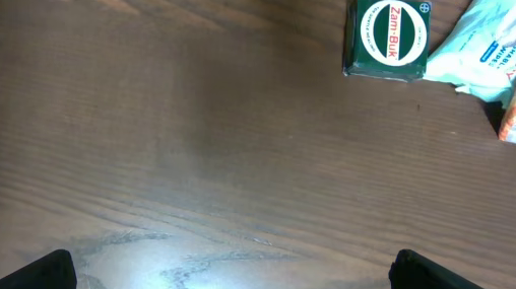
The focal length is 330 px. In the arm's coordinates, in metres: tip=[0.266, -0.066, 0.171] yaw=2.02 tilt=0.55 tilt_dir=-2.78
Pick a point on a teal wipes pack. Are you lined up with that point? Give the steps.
Teal wipes pack: pixel (506, 19)
Spot straight below the gripper: (215, 212)
Offset right in the image ≈ 0.229 m
Offset up in the image ≈ 0.158 m
Image right, in the arm's axes = (cos(yaw), sin(yaw)) = (cos(2.02), sin(2.02)) = (-0.434, 0.901)
Image up, in the arm's axes = (-sin(yaw), cos(yaw)) = (-0.901, -0.434)
Move = offset right × image right + offset up × image up = 0.229 × (-0.434, 0.901) + 0.158 × (-0.901, -0.434) = (-0.242, 0.138) m
New position = tip + move = (0.266, -0.066) + (-0.242, 0.138) = (0.024, 0.072) m
Length of the move = √((-0.242)² + 0.138²) = 0.279 m
Lined up (within 0.02 m)? 0.279 ≥ 0.02, so no
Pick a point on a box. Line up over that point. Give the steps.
Box: pixel (388, 20)
Spot straight below the gripper: (215, 212)
Offset right in the image ≈ 0.135 m
Offset up in the image ≈ 0.155 m
Image right, in the arm's axes = (cos(yaw), sin(yaw)) = (cos(2.02), sin(2.02)) = (-0.434, 0.901)
Image up, in the arm's axes = (-sin(yaw), cos(yaw)) = (-0.901, -0.434)
Move = offset right × image right + offset up × image up = 0.135 × (-0.434, 0.901) + 0.155 × (-0.901, -0.434) = (-0.198, 0.054) m
New position = tip + move = (0.266, -0.066) + (-0.198, 0.054) = (0.068, -0.012) m
Length of the move = √((-0.198)² + 0.054²) = 0.205 m
Lined up to begin with (within 0.02 m)? 0.205 ≥ 0.02, so no
